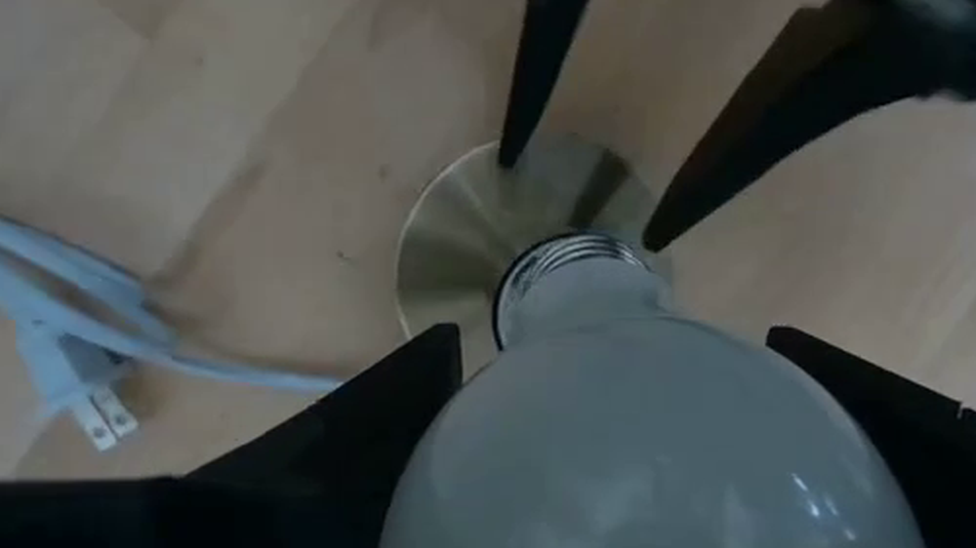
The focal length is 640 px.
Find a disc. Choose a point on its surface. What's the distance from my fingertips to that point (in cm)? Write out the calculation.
Where the fingertips would meet: at (612, 345), depth: about 10.9 cm
Disc: at (488, 211), depth: about 21.8 cm
Forward = object depth - fingertip depth = 21.8 - 10.9 = 10.9 cm
Right of the fingertips: about -3.2 cm
Down from the fingertips: about -2.7 cm
Straight-line distance = sqrt(forward^2 + right^2 + down^2) = sqrt(10.9^2 + (-3.2)^2 + (-2.7)^2) = 11.7 cm
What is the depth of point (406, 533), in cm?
6.4
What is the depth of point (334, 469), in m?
0.061
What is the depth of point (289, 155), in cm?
21.1
